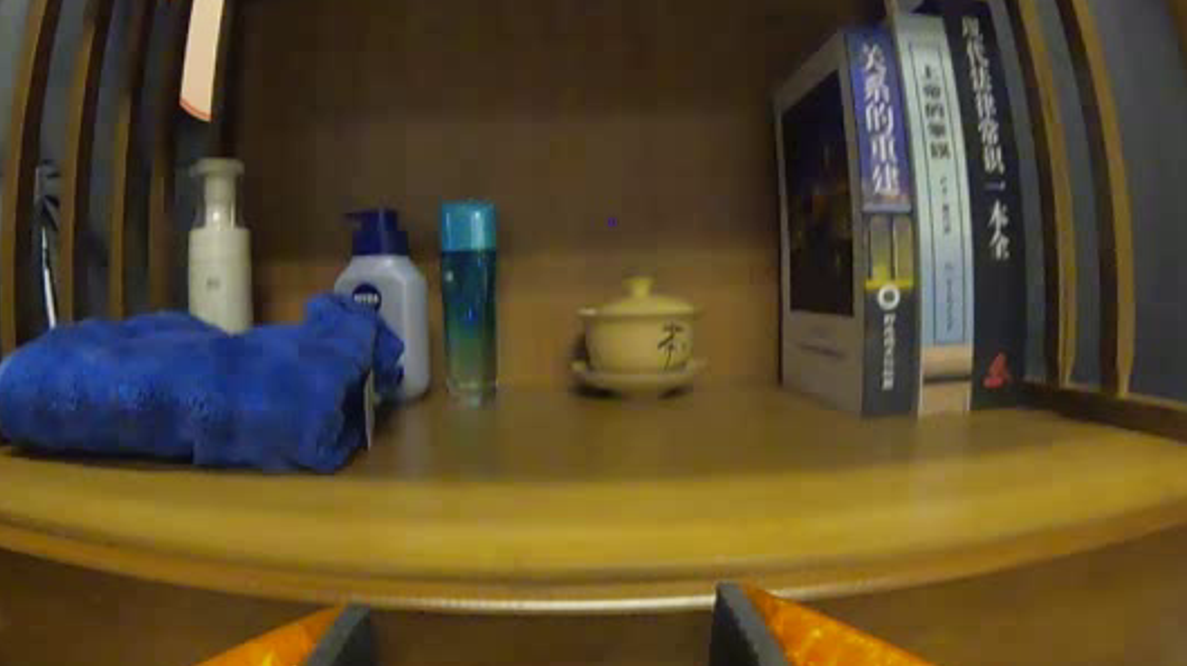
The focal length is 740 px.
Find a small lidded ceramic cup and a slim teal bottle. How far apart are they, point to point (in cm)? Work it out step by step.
Small lidded ceramic cup: at (640, 335), depth ~ 46.2 cm
Slim teal bottle: at (467, 299), depth ~ 47.9 cm
Gap across the image ~ 11.4 cm
Depth gap = 47.9 - 46.2 = 1.7 cm
Distance = sqrt(gap across the image**2 + depth gap**2) = sqrt(11.4**2 + 1.7**2) = 11.5 cm
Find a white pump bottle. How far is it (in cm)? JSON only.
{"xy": [221, 247], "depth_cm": 47.3}
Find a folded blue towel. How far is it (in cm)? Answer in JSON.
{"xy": [191, 386], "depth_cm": 26.4}
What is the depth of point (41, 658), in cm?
17.6
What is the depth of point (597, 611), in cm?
16.2
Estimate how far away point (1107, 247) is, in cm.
27.6
